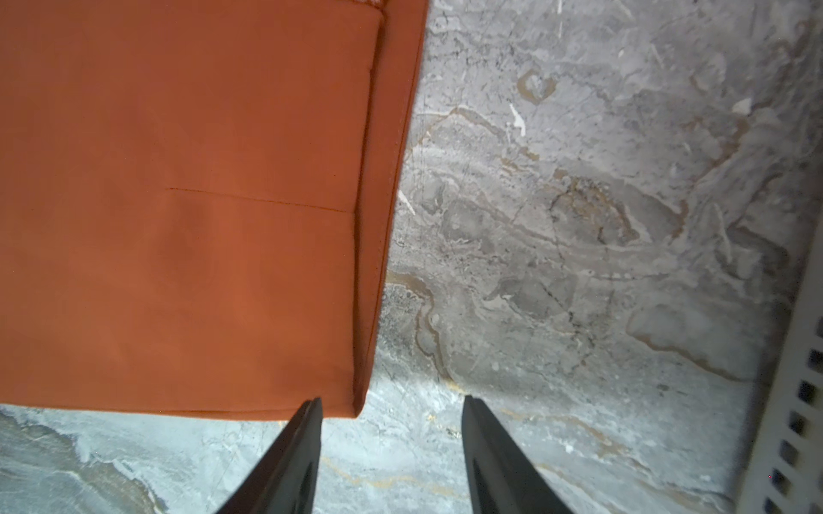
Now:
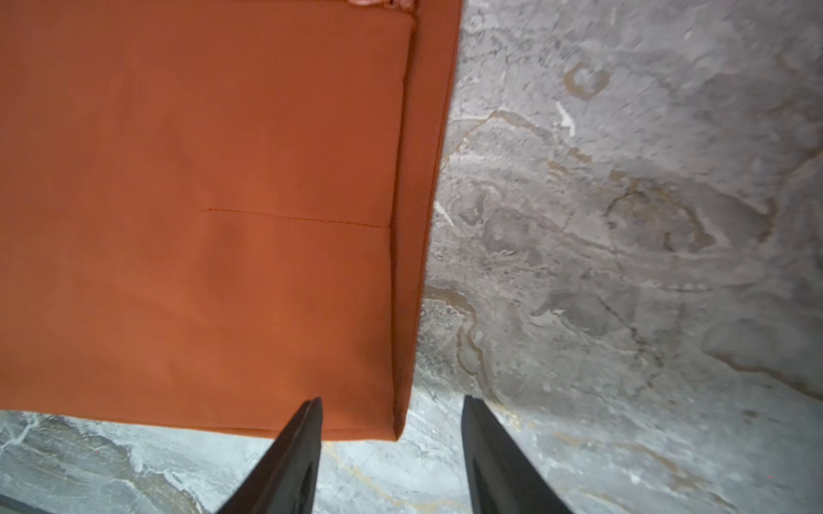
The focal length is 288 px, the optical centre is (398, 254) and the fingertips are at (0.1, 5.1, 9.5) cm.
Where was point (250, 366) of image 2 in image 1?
[210, 348]
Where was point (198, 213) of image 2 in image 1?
[159, 192]
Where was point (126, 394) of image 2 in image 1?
[73, 379]
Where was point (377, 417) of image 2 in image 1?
[338, 397]
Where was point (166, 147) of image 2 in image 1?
[125, 121]
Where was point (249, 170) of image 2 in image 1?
[213, 149]
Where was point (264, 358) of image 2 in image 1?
[224, 340]
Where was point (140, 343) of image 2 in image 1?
[91, 324]
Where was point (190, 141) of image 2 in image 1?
[151, 116]
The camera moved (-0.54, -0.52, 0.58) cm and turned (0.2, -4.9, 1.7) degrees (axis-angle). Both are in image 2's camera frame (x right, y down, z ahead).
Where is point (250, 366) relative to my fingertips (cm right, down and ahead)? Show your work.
Same point in image 1: (210, 348)
Lens distortion: small, but non-square pixels can throw off triangulation
Depth by eye ≈ 13.3 cm
Right of the camera ≈ -6.8 cm
Down from the camera ≈ 4.8 cm
From the fingertips = (right, down, depth) − fingertips = (-6.8, 4.8, 13.3) − (0.1, 5.1, 9.5) = (-6.9, -0.3, 3.8) cm
Between the fingers? no
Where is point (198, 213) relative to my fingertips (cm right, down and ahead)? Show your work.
Same point in image 1: (159, 192)
Lens distortion: small, but non-square pixels can throw off triangulation
Depth by eye ≈ 12.4 cm
Right of the camera ≈ -8.6 cm
Down from the camera ≈ -1.6 cm
From the fingertips = (right, down, depth) − fingertips = (-8.6, -1.6, 12.4) − (0.1, 5.1, 9.5) = (-8.7, -6.7, 2.9) cm
Between the fingers? no
